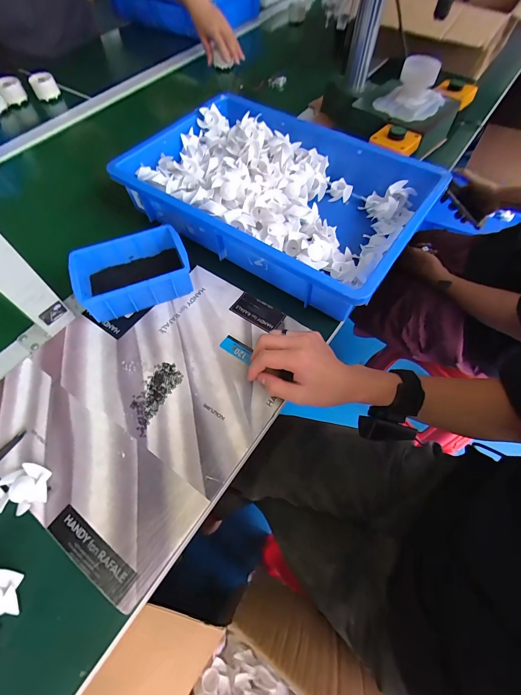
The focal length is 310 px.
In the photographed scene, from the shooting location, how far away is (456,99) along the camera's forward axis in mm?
624

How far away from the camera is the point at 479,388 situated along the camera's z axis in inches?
15.46

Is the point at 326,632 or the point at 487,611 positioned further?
the point at 326,632

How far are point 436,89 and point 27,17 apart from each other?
42.44 inches

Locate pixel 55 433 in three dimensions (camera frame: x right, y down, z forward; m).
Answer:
(-0.232, 0.097, 0.352)

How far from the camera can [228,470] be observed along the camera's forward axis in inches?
13.01

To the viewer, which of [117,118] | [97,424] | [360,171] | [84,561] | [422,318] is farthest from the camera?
[117,118]

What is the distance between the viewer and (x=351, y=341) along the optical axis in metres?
1.145

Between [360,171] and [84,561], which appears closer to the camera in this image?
[84,561]

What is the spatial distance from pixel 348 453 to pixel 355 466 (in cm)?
2.0

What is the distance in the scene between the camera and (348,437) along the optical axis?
1.594 feet

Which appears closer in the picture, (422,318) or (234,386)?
(234,386)

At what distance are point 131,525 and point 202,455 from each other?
91 mm

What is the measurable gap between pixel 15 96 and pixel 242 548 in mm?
1284

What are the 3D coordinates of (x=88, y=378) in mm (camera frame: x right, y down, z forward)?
(-212, 38, 382)

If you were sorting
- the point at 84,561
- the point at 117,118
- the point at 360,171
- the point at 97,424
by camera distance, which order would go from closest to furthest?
the point at 84,561 < the point at 97,424 < the point at 360,171 < the point at 117,118

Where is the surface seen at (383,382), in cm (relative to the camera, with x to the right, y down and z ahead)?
(14.4, 4.1, 36.3)

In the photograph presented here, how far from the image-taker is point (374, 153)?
0.477 m

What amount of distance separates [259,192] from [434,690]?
0.637 meters

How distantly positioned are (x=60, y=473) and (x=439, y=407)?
452 mm

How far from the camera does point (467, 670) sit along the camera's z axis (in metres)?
0.299

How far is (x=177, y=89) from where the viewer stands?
864mm

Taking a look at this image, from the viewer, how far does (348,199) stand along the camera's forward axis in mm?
534
